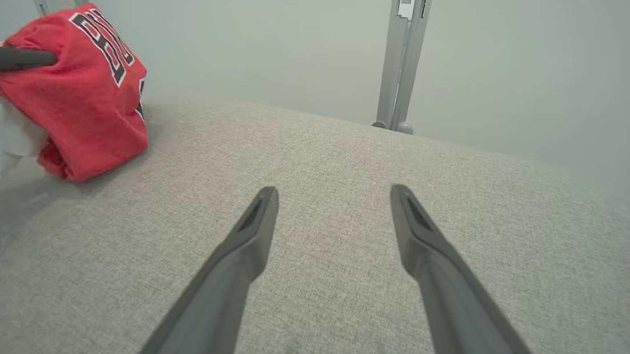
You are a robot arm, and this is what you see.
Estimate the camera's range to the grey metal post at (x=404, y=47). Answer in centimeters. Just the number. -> 51.4
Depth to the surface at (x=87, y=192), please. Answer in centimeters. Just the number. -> 25.5
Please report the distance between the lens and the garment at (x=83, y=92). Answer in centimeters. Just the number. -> 22.3
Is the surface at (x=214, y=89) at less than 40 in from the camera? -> Yes
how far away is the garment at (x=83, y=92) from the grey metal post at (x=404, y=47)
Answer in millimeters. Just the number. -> 488
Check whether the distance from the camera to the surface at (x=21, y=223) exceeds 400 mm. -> No
